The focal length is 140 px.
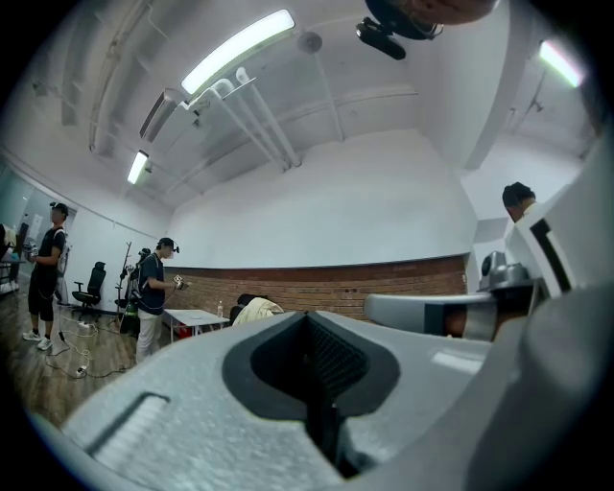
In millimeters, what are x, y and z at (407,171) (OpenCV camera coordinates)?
(1089, -788, 1287)

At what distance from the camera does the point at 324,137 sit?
5.725 feet

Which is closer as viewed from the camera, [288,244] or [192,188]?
[288,244]

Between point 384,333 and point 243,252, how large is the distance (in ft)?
6.233

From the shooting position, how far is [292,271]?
1.569 m

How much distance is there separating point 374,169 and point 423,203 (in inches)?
25.58

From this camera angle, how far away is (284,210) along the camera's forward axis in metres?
1.712

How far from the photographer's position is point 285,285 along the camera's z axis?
1549 mm

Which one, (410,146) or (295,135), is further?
(295,135)

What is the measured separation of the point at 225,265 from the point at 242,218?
0.703m

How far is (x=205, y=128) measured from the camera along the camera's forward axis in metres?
1.232

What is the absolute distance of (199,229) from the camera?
7.854 feet

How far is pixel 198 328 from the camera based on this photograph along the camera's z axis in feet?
4.231

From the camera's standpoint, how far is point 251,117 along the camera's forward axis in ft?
3.872

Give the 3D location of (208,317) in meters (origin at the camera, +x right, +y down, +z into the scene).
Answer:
(-1.332, 1.012, 1.619)

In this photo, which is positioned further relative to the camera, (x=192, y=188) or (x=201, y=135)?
(x=192, y=188)

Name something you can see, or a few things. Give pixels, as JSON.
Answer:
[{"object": "far-off garment", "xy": [258, 308]}]

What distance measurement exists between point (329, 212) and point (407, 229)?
772 millimetres
